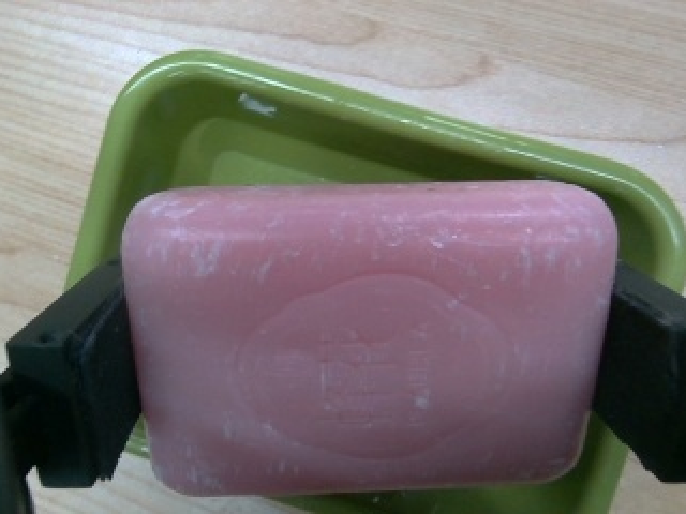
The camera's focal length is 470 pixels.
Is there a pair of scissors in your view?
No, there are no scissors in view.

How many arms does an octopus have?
An octopus has eight arms.

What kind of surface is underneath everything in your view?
It is a light wood-grain surface.

Estimate depth: the green soap dish at pixel (393,118). Say it as you would aloud.
Nine centimetres

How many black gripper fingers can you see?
Two black gripper fingers are visible.

From this vantage point, how far off is the spot at pixel (258,485)? Say it as you would aloud.
Eight centimetres

Is the gap between the camera and the spot at pixel (352,208) smaller than 3 centimetres? Write 1 for yes and 0 for no.
0

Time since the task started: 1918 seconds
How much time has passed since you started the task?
1918 seconds

